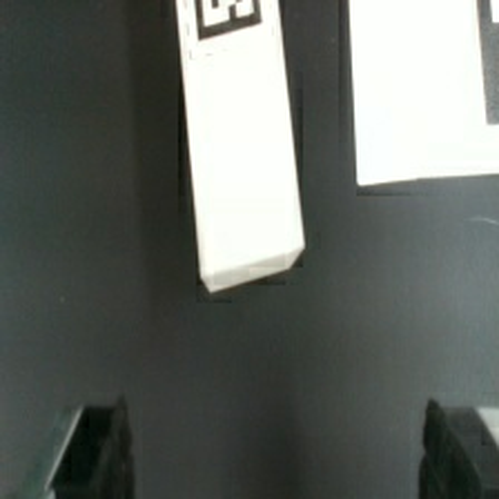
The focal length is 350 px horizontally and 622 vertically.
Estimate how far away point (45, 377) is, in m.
0.126
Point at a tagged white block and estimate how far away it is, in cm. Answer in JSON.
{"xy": [246, 199], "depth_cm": 10.1}
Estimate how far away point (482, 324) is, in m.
0.133
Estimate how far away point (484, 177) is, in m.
0.138
